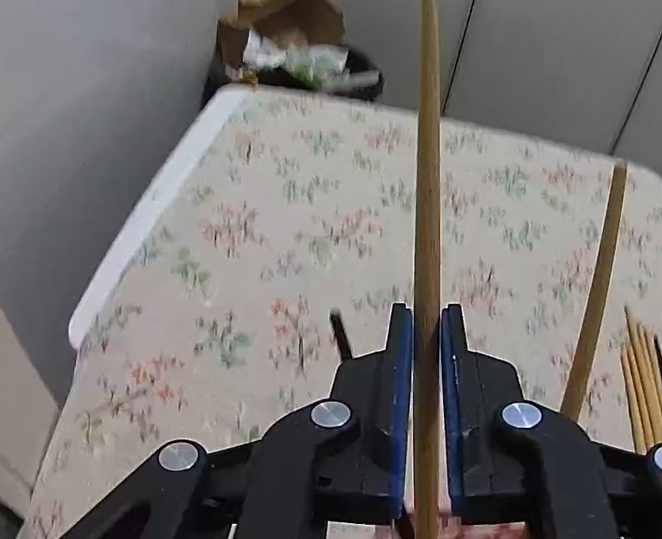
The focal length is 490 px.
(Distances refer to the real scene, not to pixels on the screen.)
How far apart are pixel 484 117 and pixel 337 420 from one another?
0.989 metres

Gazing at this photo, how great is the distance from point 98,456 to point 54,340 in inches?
10.61

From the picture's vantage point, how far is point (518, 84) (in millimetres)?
884

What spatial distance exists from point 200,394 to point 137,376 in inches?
1.61

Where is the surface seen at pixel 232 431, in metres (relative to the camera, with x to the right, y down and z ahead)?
(-0.060, 0.095, 0.272)

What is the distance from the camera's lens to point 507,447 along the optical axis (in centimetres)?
7.5

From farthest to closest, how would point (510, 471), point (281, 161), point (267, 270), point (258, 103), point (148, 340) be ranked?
point (258, 103), point (281, 161), point (267, 270), point (148, 340), point (510, 471)

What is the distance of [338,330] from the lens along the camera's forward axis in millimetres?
325

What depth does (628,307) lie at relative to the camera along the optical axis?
37.2 cm

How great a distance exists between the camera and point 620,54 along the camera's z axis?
0.785 meters

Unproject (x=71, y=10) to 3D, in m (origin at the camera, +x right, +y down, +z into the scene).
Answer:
(-0.246, -0.214, 0.350)

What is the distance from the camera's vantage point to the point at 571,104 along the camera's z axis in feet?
2.915

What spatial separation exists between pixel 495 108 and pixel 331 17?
410 millimetres

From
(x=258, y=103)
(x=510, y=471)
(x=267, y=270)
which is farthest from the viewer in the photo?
(x=258, y=103)

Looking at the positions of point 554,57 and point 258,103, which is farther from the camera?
point 554,57

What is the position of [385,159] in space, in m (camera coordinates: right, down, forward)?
(0.055, -0.112, 0.485)

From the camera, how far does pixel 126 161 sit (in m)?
0.543

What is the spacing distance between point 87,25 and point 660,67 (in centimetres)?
101.7

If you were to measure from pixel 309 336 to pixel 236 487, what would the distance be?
0.832ft

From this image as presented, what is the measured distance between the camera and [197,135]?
18.95 inches

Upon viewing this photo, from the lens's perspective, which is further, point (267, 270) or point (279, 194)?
point (279, 194)

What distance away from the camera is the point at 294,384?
30.2 centimetres

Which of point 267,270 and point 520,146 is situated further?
point 520,146
